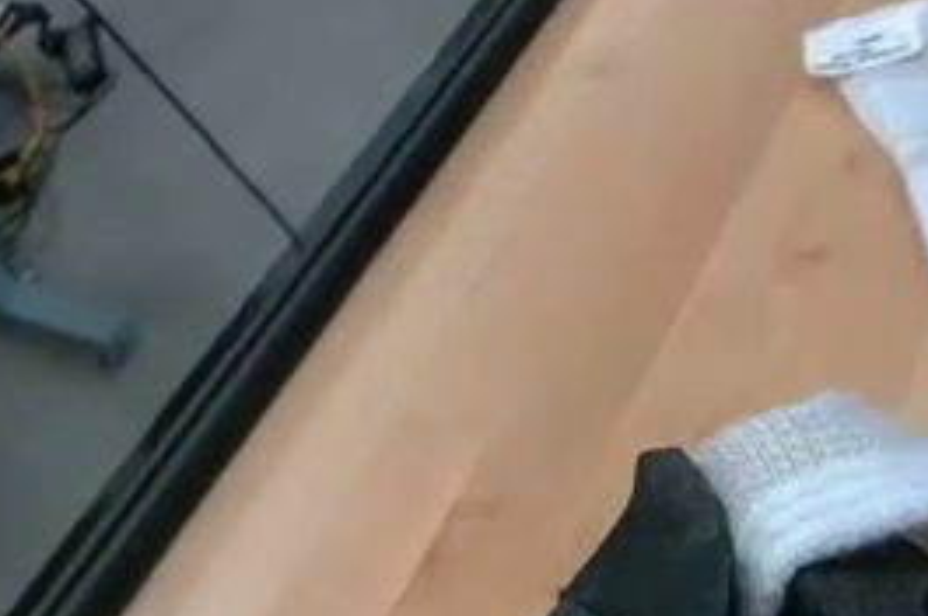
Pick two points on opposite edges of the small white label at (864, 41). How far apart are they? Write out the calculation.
Physical size ≈ 5.3 cm
Edge pixels: (802, 59), (920, 26)
Size in pixels = sqrt((920 - 802)^2 + (59 - 26)^2) = 123 px
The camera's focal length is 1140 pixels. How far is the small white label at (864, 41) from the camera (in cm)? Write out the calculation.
Depth = focal length * physical size / size in pixels = 1140 * 5.3 / 123 = 49.1 cm
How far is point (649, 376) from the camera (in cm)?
42.1
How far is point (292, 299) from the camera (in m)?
0.50
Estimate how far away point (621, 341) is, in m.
0.44
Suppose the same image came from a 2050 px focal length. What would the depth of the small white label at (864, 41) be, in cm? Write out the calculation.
Depth = focal length * physical size / size in pixels = 2050 * 5.3 / 123 = 88.3 cm
